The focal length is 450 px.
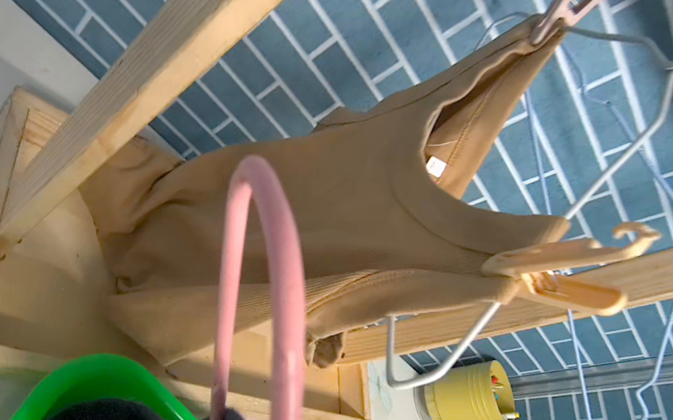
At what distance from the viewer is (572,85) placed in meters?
0.522

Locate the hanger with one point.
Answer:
(292, 321)

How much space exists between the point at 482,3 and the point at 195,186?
325 mm

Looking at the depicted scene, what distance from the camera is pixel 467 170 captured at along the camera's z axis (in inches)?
14.70

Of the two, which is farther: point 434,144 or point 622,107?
point 622,107

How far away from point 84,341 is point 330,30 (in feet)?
1.256

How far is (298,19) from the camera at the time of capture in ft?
1.566

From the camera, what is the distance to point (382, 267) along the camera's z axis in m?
0.268

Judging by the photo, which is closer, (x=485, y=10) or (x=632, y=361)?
(x=485, y=10)

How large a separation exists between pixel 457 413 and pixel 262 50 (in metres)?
0.717

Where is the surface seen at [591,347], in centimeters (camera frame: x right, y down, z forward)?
(44.8, 23.8, 86.3)

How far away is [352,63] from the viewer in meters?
0.510

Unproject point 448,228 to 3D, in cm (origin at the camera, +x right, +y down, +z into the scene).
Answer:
(6.1, 1.2, 26.6)

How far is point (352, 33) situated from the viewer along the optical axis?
49.0 cm

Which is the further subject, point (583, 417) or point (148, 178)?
point (583, 417)

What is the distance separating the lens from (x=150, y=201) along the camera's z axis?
453mm

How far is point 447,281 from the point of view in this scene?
231 mm

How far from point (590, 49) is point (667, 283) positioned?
9.48 inches
